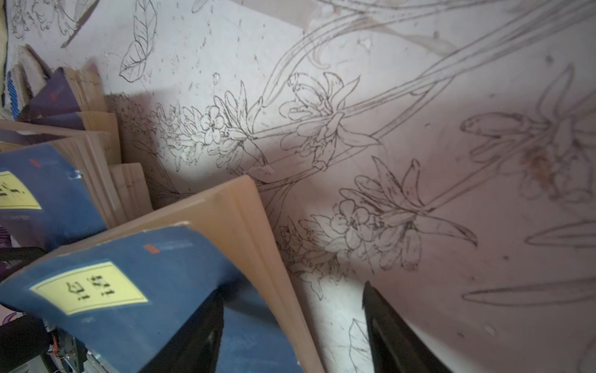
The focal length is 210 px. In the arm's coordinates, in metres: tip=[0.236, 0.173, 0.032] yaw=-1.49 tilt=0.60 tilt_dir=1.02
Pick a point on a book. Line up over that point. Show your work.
Book: at (203, 267)
Going straight down, the gripper lands at: (290, 301)
Error right in the picture ≈ -0.031 m
Error up in the picture ≈ 0.017 m
Picture right, in the arm's axes = (cos(yaw), sin(yaw)) = (cos(-1.49), sin(-1.49)) = (0.081, -0.997)
Picture up, in the arm's axes = (-sin(yaw), cos(yaw)) = (0.997, 0.081)
Move = error right * picture right + error up * picture up = -0.031 * (0.081, -0.997) + 0.017 * (0.997, 0.081) = (0.014, 0.032) m
New position = tip + move = (0.236, 0.173) + (0.014, 0.032) = (0.250, 0.205) m
Length of the move = sqrt(0.014^2 + 0.032^2) = 0.035 m
Lined up before moving (within 0.02 m)? 0.035 >= 0.02, so no
